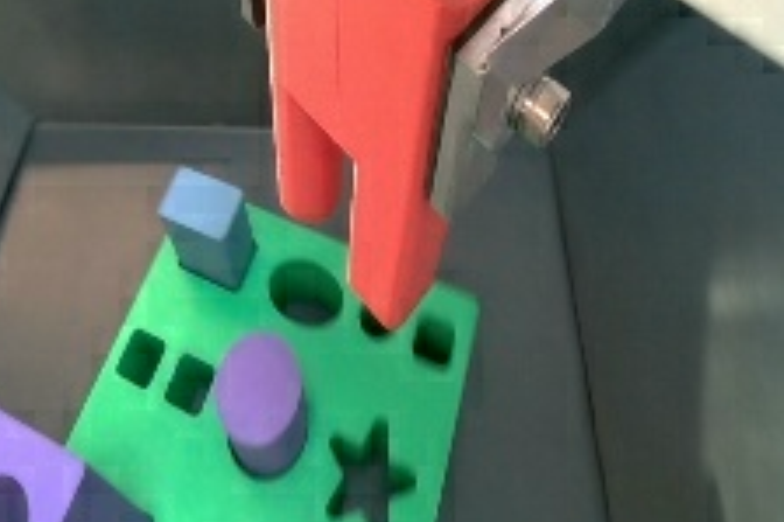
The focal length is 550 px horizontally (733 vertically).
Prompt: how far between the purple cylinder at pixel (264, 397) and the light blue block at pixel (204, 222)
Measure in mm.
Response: Approximately 99 mm.

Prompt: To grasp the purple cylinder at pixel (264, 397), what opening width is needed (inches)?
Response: Around 2.0 in, I'd say.

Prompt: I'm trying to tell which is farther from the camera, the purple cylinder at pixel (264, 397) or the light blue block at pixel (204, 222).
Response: the light blue block

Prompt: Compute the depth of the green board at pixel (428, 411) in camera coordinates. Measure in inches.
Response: The green board at pixel (428, 411) sits about 13.7 in away.

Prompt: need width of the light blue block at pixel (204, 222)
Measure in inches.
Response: 2.7 in or so.

